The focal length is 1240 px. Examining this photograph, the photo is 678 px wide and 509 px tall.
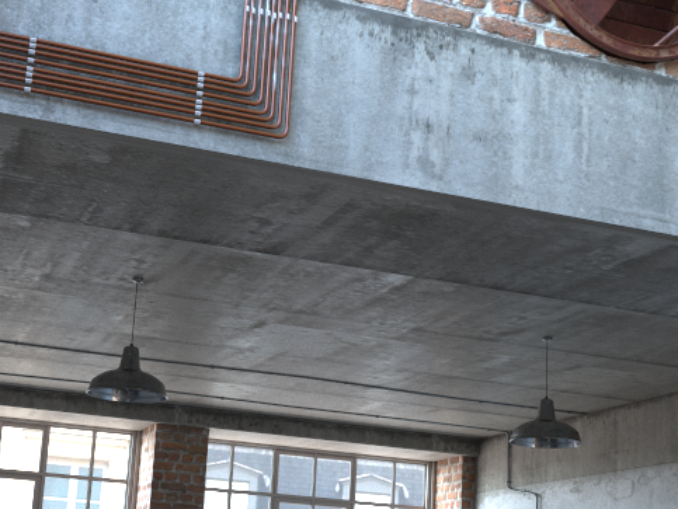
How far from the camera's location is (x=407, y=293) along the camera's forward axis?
786 centimetres

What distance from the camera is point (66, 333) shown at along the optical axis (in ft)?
31.2

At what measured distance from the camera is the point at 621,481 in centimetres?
1098

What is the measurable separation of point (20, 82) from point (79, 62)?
0.21 meters

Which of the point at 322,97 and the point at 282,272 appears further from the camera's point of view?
the point at 282,272

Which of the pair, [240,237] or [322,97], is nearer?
[322,97]

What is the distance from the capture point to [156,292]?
26.7ft

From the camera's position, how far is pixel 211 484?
13316 millimetres

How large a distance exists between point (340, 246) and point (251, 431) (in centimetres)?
769

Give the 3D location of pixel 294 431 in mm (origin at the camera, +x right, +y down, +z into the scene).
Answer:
(-469, 1846, 12891)

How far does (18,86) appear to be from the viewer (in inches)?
162

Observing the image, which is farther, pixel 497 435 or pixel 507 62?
pixel 497 435

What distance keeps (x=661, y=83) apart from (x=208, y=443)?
30.1 ft

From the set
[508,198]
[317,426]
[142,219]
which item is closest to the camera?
[508,198]

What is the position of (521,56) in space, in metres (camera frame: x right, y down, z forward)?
(0.70, -0.76, 4.90)

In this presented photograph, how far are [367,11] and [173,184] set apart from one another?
0.96m

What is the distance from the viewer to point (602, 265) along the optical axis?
5.41 m

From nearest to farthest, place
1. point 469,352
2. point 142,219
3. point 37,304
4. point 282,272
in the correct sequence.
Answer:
point 142,219 < point 282,272 < point 37,304 < point 469,352

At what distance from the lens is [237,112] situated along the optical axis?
14.3 ft

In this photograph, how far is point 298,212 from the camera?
194 inches

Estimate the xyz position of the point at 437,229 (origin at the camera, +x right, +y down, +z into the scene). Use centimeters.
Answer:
(39, -10, 503)

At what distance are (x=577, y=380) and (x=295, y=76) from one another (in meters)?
6.34

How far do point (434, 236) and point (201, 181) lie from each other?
1.05 metres
